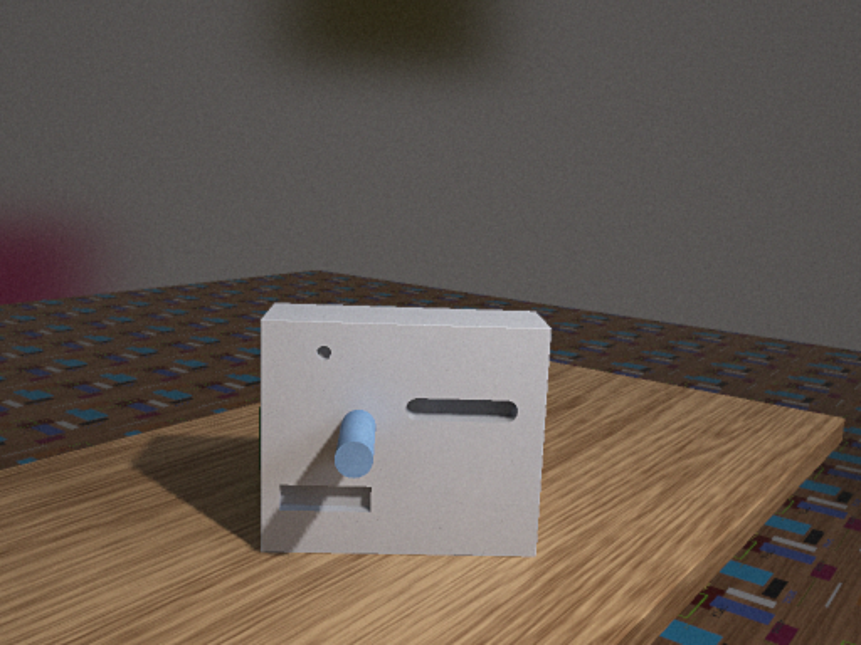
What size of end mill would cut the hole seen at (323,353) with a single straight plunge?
Roughly 1.0 centimetres.
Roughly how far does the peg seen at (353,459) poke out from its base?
Roughly 6.6 centimetres.
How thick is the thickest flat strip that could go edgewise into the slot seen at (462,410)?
Roughly 1.6 centimetres.
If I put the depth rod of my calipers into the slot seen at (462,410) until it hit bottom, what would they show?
Roughly 1.8 centimetres.
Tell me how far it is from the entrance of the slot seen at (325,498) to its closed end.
Roughly 1.0 centimetres.
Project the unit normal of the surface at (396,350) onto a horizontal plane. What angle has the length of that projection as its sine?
Roughly 90 degrees.
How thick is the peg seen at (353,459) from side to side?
Roughly 2.3 centimetres.
